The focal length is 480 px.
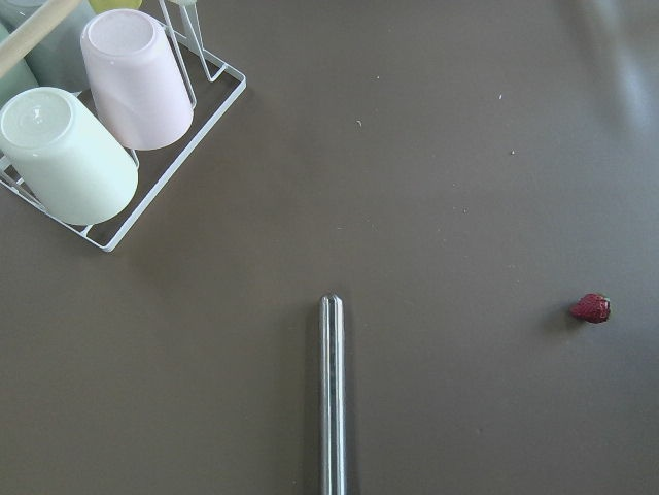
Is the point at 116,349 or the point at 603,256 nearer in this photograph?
the point at 116,349

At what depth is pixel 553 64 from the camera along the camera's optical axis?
586mm

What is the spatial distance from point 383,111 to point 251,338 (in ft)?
0.933

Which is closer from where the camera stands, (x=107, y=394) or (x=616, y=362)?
(x=107, y=394)

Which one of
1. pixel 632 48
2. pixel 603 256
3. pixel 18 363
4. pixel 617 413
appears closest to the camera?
pixel 18 363

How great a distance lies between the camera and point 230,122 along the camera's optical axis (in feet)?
1.652

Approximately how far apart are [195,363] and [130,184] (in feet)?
0.556

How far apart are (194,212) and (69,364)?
0.572 feet

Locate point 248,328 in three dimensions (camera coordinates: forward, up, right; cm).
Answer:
(44.9, -7.3, -7.6)

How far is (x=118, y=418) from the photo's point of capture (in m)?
0.413

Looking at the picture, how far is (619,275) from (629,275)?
0.013 metres

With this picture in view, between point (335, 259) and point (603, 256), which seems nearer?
point (335, 259)

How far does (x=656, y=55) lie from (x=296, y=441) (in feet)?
2.123

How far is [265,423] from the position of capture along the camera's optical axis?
429mm

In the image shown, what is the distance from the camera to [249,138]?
50.2 centimetres

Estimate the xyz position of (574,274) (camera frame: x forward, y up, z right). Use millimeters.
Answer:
(513, -26, 261)

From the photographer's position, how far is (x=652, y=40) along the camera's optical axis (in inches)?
24.42

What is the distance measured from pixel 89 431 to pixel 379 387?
0.257 meters

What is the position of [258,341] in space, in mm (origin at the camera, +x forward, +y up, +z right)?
(447, -85, -66)

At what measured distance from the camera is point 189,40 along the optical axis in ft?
1.640

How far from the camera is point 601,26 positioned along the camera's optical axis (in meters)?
0.614

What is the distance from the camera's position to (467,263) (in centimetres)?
49.9

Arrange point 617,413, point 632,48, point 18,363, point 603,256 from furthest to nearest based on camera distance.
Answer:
point 632,48 → point 603,256 → point 617,413 → point 18,363
